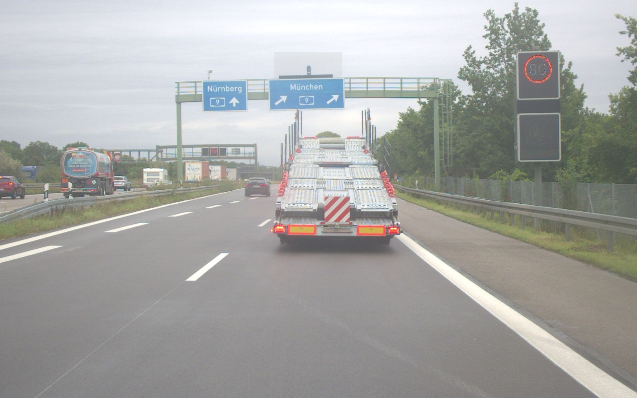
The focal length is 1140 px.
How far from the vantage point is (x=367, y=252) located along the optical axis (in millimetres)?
21780

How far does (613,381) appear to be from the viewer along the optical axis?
8685mm

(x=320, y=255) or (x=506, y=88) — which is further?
(x=506, y=88)

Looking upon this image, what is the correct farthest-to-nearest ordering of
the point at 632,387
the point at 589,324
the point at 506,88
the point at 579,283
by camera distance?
the point at 506,88 → the point at 579,283 → the point at 589,324 → the point at 632,387

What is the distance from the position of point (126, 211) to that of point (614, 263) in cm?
2733

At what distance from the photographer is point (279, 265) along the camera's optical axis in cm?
1945

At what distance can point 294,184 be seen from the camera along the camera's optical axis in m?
24.8

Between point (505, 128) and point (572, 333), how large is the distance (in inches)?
2154

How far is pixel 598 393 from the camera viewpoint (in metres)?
8.26

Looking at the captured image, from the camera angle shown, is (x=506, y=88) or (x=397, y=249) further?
(x=506, y=88)

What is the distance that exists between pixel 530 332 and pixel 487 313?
4.60 ft

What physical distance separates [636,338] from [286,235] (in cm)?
1131

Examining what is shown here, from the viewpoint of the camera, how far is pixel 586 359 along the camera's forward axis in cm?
974

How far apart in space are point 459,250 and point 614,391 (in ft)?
51.4

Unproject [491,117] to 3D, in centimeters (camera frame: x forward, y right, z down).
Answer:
(6731, 1037, -458)

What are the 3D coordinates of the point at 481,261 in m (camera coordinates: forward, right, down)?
(20.92, 3.05, 1.22)

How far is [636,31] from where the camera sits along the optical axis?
49755 mm

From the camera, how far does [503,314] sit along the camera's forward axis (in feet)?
42.4

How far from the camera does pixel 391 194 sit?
2414cm

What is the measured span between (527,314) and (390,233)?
8.99 meters

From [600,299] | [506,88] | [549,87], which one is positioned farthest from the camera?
[506,88]

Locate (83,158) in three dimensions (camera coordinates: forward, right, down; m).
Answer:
(76.23, -15.62, -2.43)

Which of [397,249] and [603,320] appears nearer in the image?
[603,320]
